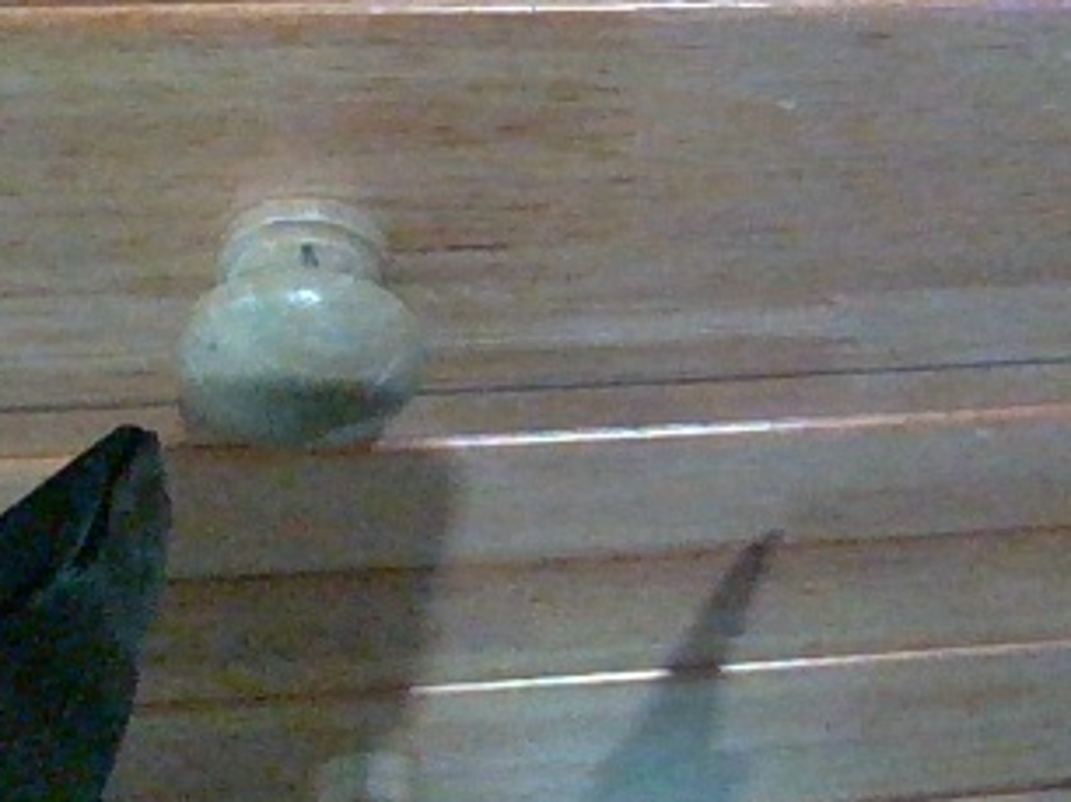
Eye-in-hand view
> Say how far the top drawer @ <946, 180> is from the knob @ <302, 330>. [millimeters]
Approx. 67 millimeters
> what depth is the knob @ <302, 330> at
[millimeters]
Approx. 131 millimeters
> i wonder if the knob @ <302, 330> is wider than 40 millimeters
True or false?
False
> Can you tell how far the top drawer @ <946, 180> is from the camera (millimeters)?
Approx. 146 millimeters
